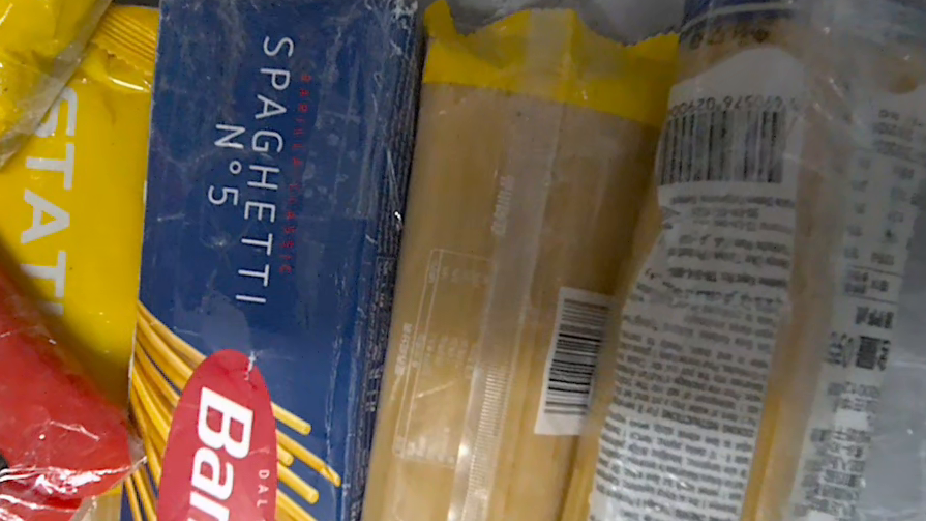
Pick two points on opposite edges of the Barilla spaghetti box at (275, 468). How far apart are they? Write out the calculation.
Real size ≈ 6.2 cm
Edge pixels: (145, 455), (365, 477)
Apparent size = sqrt((365 - 145)^2 + (477 - 455)^2) = 221 px
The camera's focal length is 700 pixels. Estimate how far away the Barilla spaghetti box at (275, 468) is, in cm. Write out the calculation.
Distance = focal length * real size / apparent size = 700 * 6.2 / 221 = 19.6 cm
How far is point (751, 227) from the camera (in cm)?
17.0
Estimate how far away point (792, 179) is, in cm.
17.0
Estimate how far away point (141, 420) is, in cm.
19.7
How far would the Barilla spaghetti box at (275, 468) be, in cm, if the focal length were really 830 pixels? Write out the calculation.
Distance = focal length * real size / apparent size = 830 * 6.2 / 221 = 23.3 cm
